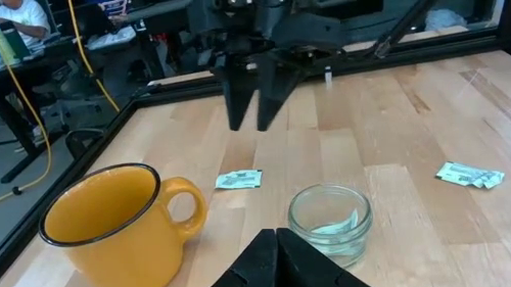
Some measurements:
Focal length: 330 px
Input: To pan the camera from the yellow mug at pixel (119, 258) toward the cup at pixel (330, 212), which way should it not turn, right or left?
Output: left
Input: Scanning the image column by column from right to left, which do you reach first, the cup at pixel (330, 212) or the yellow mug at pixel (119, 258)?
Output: the cup
